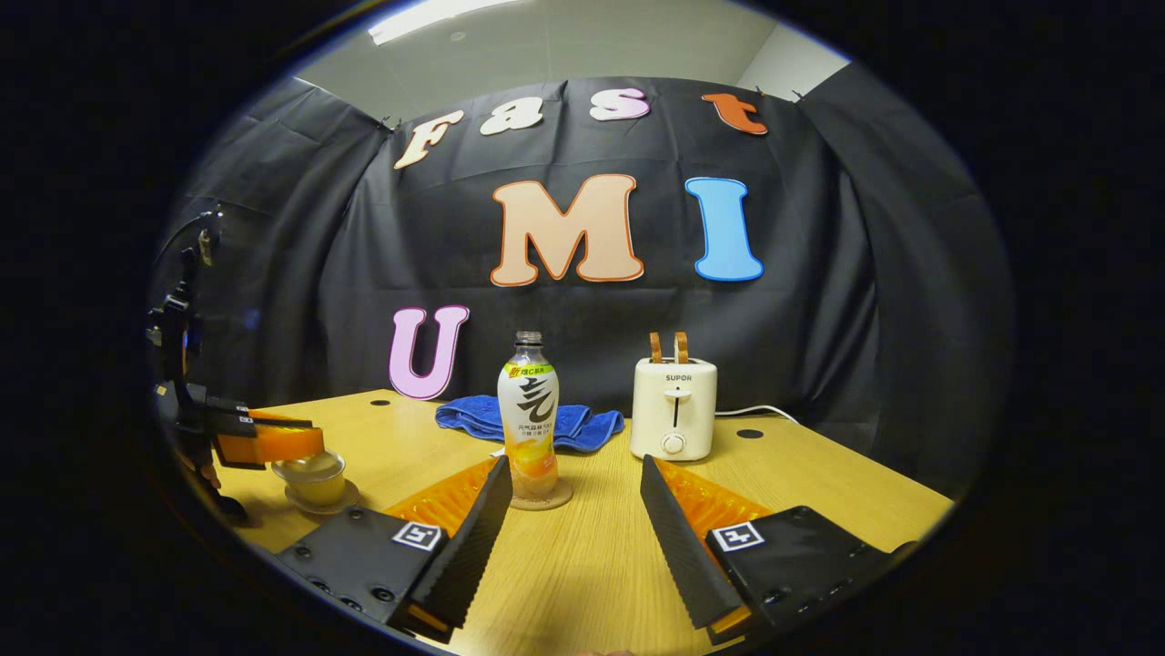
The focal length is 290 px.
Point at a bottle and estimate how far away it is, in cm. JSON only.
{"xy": [530, 410], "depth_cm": 25.8}
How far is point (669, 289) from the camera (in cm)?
58.5
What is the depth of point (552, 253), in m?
0.638
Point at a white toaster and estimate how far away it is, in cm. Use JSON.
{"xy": [673, 410], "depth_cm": 35.9}
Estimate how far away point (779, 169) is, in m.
0.495
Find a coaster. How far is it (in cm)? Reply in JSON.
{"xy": [544, 497], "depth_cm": 27.5}
